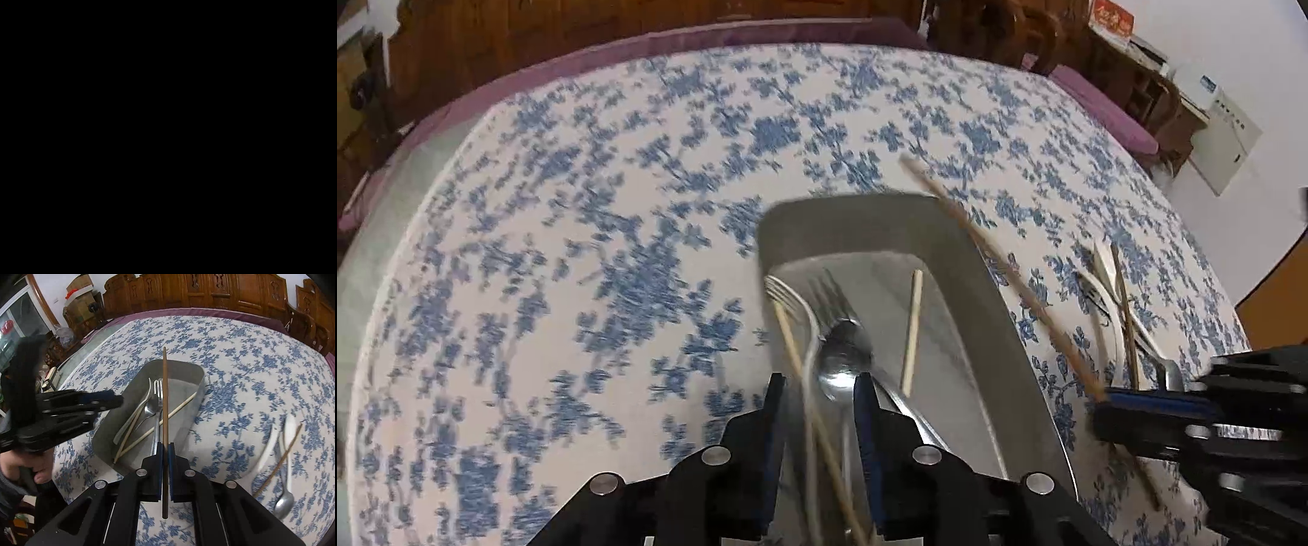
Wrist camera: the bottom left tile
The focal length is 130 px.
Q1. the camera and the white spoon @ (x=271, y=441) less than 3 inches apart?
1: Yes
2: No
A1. 2

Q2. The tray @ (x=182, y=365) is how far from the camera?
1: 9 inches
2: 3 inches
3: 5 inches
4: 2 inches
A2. 1

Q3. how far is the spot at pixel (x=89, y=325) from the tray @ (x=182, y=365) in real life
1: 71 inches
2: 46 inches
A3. 1

